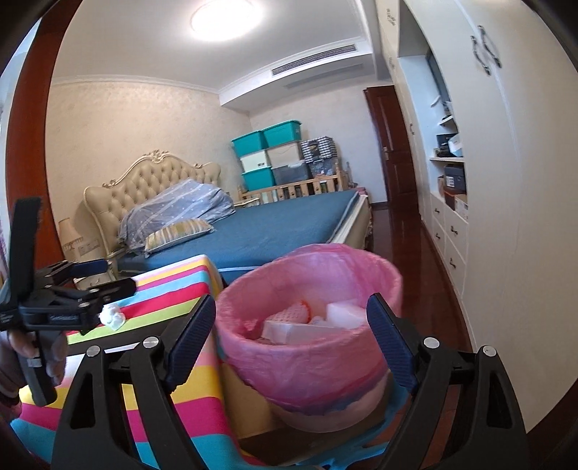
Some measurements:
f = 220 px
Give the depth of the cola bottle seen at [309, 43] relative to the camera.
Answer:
The camera can't see the cola bottle from here.
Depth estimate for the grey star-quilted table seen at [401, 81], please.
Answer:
I can't tell, because I don't see any grey star-quilted table.
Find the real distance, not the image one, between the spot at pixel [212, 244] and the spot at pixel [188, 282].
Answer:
approximately 87 centimeters
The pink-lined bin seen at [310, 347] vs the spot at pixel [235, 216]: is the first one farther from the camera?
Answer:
no
